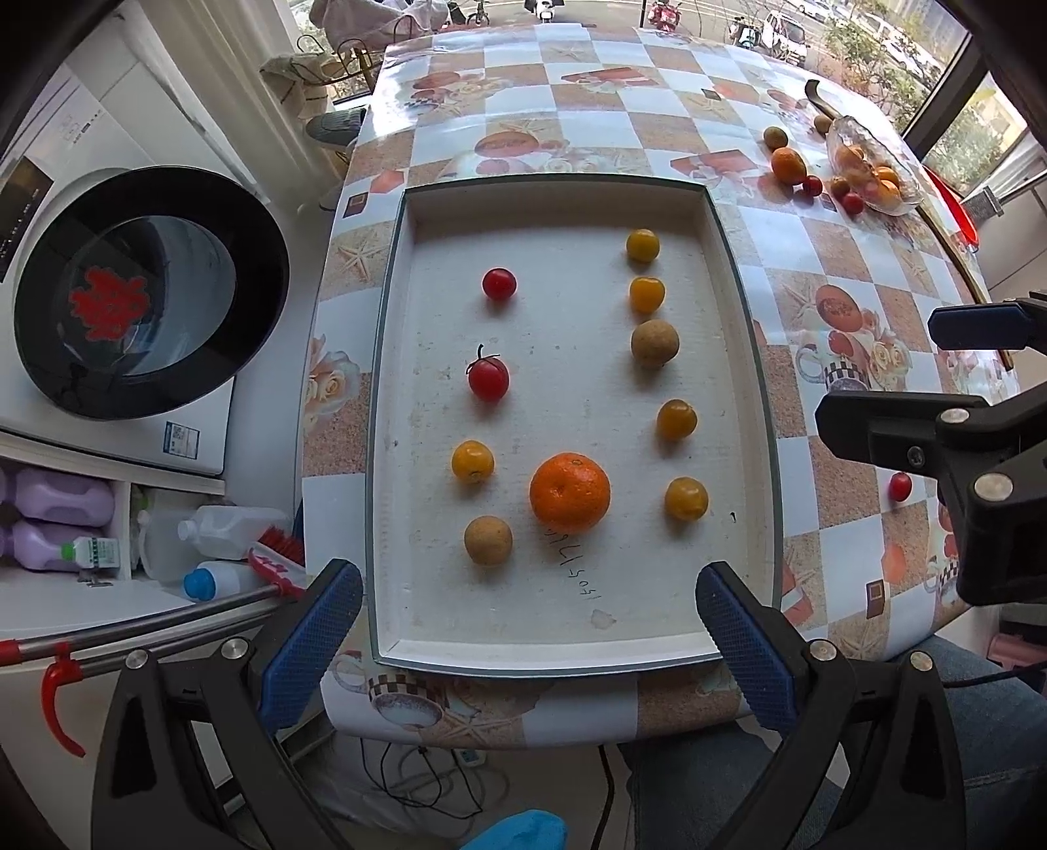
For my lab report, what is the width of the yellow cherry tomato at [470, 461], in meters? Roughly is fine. 0.02 m
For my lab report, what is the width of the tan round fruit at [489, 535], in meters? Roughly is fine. 0.02 m
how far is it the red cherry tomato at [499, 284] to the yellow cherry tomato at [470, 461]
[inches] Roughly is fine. 4 in
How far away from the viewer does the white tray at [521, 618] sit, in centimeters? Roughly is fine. 20 cm
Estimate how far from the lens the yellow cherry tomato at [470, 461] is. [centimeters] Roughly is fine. 20 cm
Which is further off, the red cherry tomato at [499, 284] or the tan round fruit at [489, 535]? the red cherry tomato
